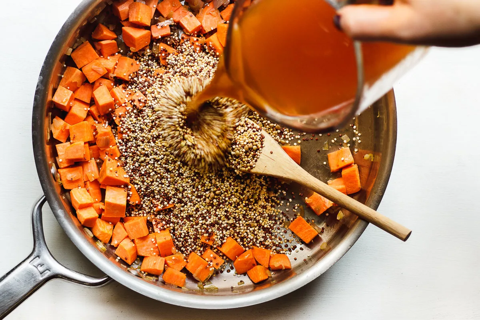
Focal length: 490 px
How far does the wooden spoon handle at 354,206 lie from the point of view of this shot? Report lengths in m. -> The camera is 0.392 m from the wooden spoon handle at 354,206.
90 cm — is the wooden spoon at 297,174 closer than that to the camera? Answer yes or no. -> Yes
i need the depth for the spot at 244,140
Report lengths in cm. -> 40.8 cm.
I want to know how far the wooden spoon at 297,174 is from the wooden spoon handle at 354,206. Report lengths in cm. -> Approximately 5.2 cm.
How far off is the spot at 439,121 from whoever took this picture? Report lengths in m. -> 0.445 m, roughly.
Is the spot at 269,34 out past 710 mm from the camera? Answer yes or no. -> No
